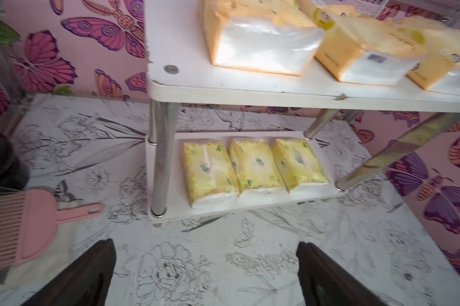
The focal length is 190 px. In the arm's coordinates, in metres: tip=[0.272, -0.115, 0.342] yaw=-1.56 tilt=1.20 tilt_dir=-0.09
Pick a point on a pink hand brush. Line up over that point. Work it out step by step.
Pink hand brush: pixel (13, 221)
Going straight down, the gripper lands at: (162, 304)
Gap right in the picture ≈ -0.276 m
Gap up in the picture ≈ 0.104 m
Picture right, in the arm's axes = (cos(yaw), sin(yaw)) = (cos(-1.56), sin(-1.56)) = (0.011, -1.000)
Picture up, in the arm's axes = (-sin(yaw), cos(yaw)) = (1.000, 0.011)
Move = gap right × picture right + gap up × picture up = -0.276 × (0.011, -1.000) + 0.104 × (1.000, 0.011) = (0.101, 0.277) m
Goal = tip + move = (0.272, -0.115) + (0.101, 0.277) = (0.373, 0.162) m
Distance to move = √(0.101² + 0.277²) = 0.295 m
Lined up to begin with (within 0.02 m)? 0.295 ≥ 0.02, so no
